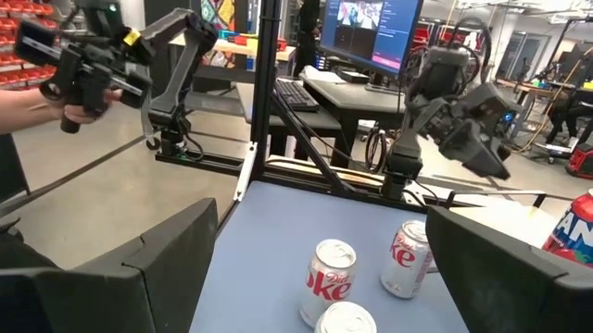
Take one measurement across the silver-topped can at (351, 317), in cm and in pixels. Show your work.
Physical size ≈ 5.3 cm
Edges: (321, 317), (372, 317)
Size in pixels = 372 - 321 = 51 px
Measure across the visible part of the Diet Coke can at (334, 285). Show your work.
Physical size ≈ 5.9 cm
Edges: (307, 278), (350, 290)
Size in pixels = √((350 - 307)² + (290 - 278)²) = 45 px
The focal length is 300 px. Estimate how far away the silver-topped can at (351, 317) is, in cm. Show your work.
Depth = focal length × physical size / size in pixels = 300 × 5.3 / 51 = 31.2 cm
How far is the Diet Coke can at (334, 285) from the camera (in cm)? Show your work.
Depth = focal length × physical size / size in pixels = 300 × 5.9 / 45 = 39.3 cm
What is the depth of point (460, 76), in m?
0.494
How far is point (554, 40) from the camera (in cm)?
434.9
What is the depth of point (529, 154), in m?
3.975
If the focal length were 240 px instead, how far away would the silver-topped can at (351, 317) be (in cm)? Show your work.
Depth = focal length × physical size / size in pixels = 240 × 5.3 / 51 = 24.9 cm
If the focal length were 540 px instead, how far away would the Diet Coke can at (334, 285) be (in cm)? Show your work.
Depth = focal length × physical size / size in pixels = 540 × 5.9 / 45 = 70.8 cm
